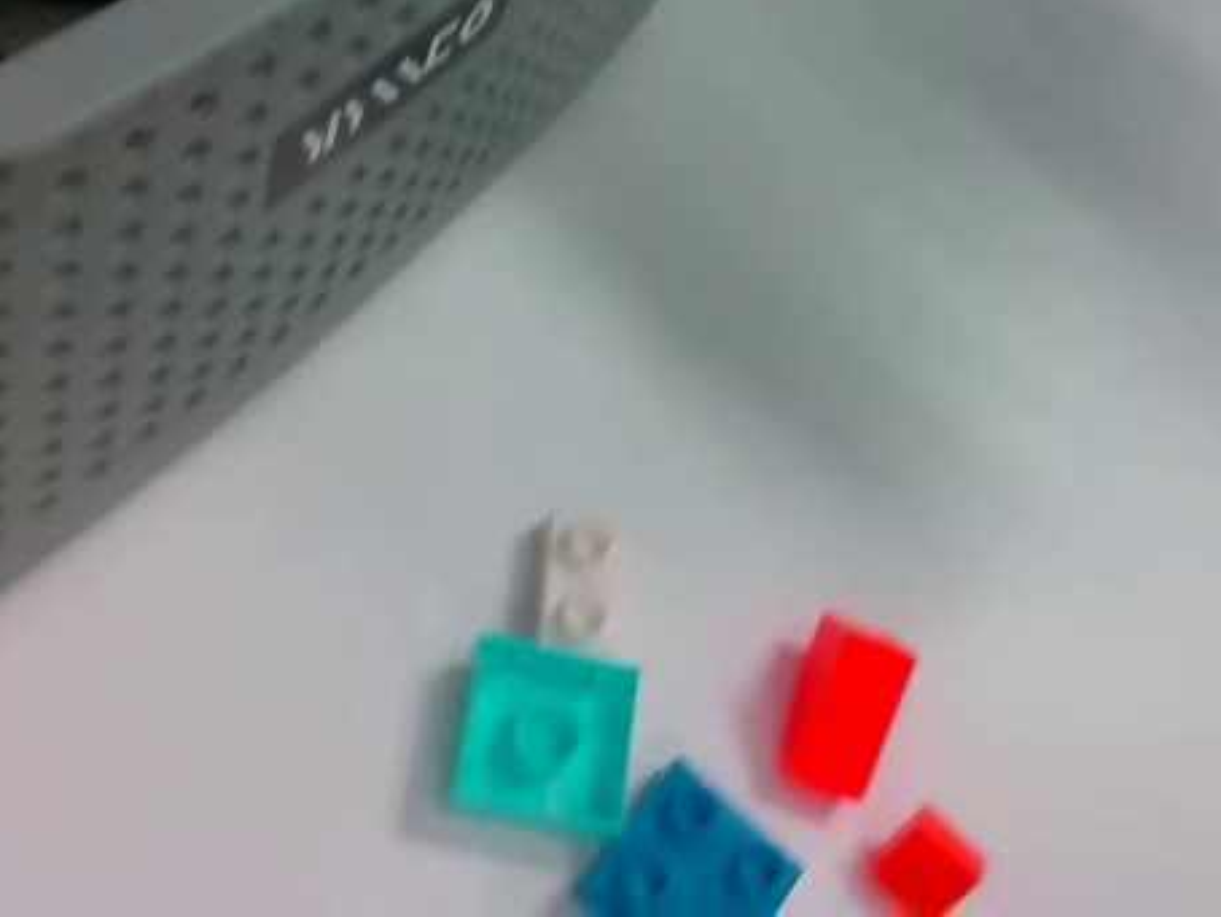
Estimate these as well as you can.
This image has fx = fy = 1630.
[request] If the red block @ (851,705) is handed over to where the teal block @ (544,730) sits, which way does it travel in the image, left or right?
[reply] Left.
[request] If someone meant to list the red block @ (851,705) and the teal block @ (544,730) from right to left but mistakenly went left to right, which would they name first, the teal block @ (544,730) or the red block @ (851,705)?
[reply] The teal block.
